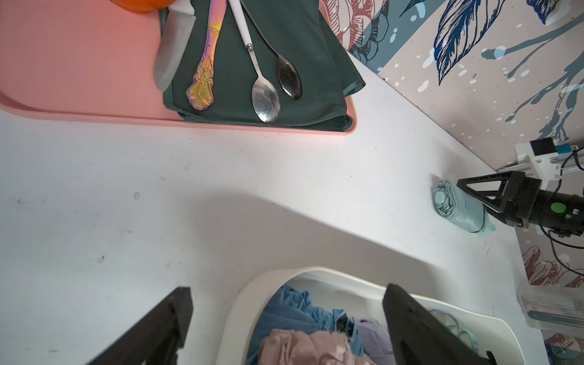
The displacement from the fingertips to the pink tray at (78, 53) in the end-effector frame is 18.0 centimeters left, 9.8 centimeters up and 13.9 centimeters forward.
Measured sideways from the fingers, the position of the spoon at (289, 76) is 0.1 centimeters right.
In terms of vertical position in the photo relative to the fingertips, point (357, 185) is further up.
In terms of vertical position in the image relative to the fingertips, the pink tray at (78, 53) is further up.
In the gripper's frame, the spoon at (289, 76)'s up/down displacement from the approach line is 7.8 centimeters up.
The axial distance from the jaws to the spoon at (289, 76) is 24.3 centimeters.
